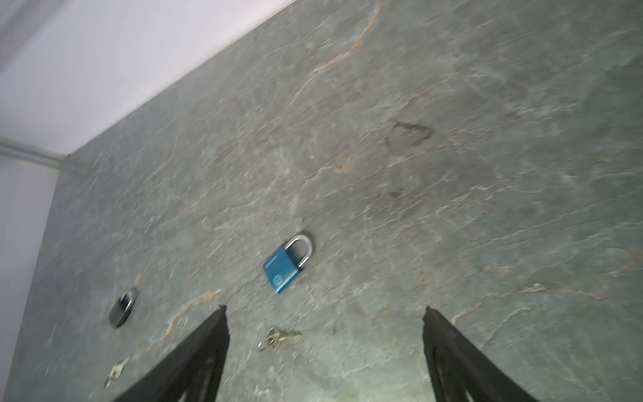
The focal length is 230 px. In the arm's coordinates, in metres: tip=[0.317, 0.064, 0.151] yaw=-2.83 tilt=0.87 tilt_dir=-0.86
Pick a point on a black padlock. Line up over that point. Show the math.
Black padlock: pixel (121, 309)
Spot straight below the gripper: (384, 293)
Error right in the picture ≈ -0.407 m
Error up in the picture ≈ -0.031 m
Picture right, in the arm's axes = (cos(yaw), sin(yaw)) = (cos(-2.83), sin(-2.83)) = (-0.952, -0.307)
Picture up, in the arm's axes = (-sin(yaw), cos(yaw)) = (0.307, -0.952)
Move = error right × picture right + error up × picture up = -0.407 × (-0.952, -0.307) + (-0.031) × (0.307, -0.952) = (0.378, 0.154) m
New position = tip + move = (0.317, 0.064) + (0.378, 0.154) = (0.695, 0.218) m
Length of the move = √(0.378² + 0.154²) = 0.408 m
Lined up before moving (within 0.02 m)? 0.408 ≥ 0.02, so no
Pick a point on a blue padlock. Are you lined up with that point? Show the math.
Blue padlock: pixel (280, 267)
Spot straight below the gripper: (384, 293)
Error right in the picture ≈ -0.109 m
Error up in the picture ≈ 0.024 m
Picture right, in the arm's axes = (cos(yaw), sin(yaw)) = (cos(-2.83), sin(-2.83)) = (-0.952, -0.307)
Picture up, in the arm's axes = (-sin(yaw), cos(yaw)) = (0.307, -0.952)
Move = error right × picture right + error up × picture up = -0.109 × (-0.952, -0.307) + 0.024 × (0.307, -0.952) = (0.111, 0.011) m
New position = tip + move = (0.317, 0.064) + (0.111, 0.011) = (0.428, 0.075) m
Length of the move = √(0.111² + 0.011²) = 0.112 m
Lined up (within 0.02 m)? 0.112 ≥ 0.02, so no
